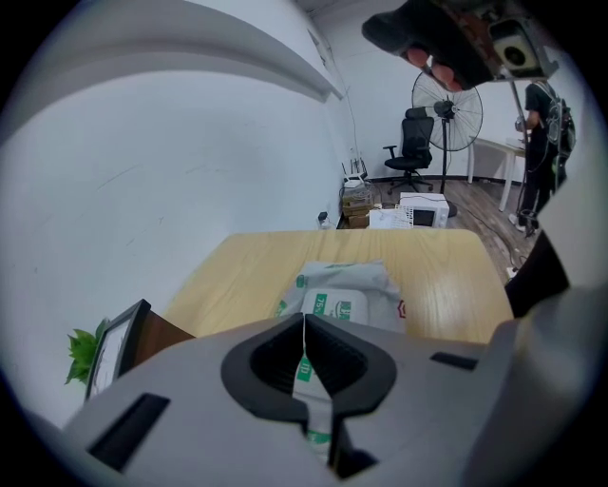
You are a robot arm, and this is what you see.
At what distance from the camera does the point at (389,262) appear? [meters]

0.193 m

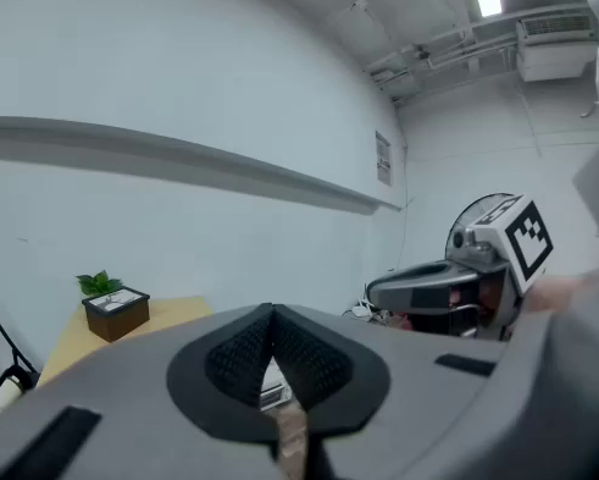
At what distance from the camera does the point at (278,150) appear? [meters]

0.977 m

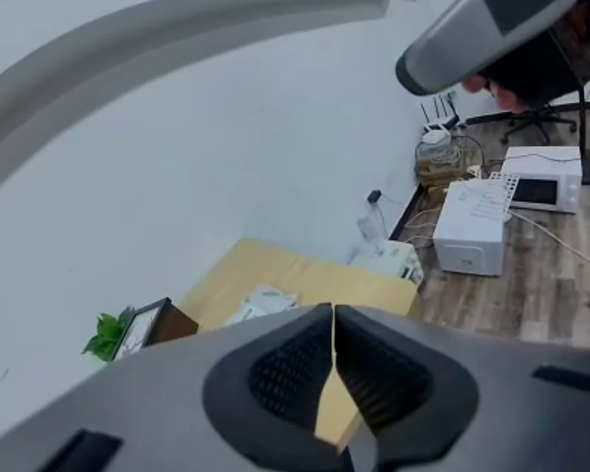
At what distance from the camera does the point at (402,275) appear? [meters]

0.966 m

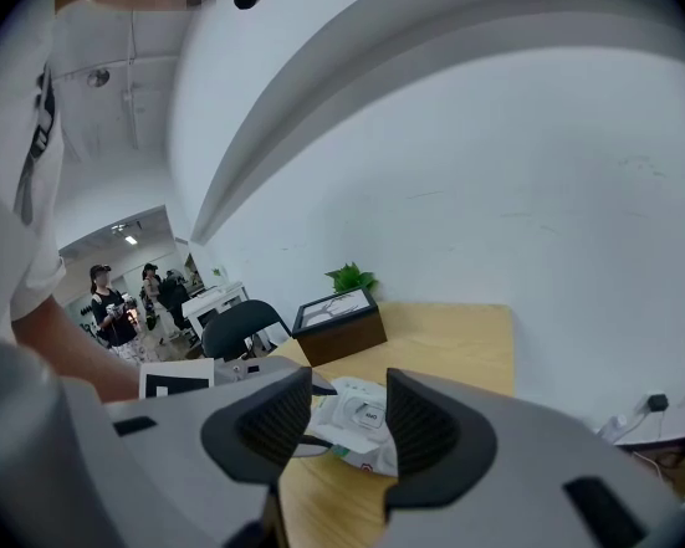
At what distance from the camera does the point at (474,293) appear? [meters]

0.441 m

